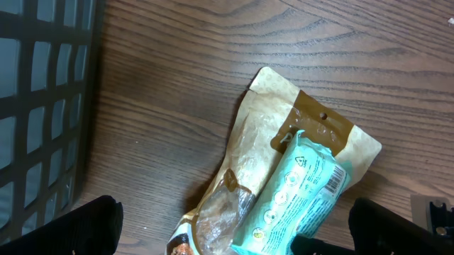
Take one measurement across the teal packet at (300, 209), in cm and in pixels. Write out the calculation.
True span ≈ 6.1 cm
Opposite edges: (264, 188), (320, 222)
Apparent span = sqrt((320 - 264)^2 + (222 - 188)^2) = 66 px
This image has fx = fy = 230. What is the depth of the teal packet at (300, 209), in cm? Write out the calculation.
Distance = focal length * true span / apparent span = 230 * 6.1 / 66 = 21.3 cm
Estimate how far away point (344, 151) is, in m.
0.23
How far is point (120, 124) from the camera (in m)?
0.23
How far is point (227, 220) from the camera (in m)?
0.23
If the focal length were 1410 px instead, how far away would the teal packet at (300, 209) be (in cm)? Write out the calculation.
Distance = focal length * true span / apparent span = 1410 * 6.1 / 66 = 130.3 cm
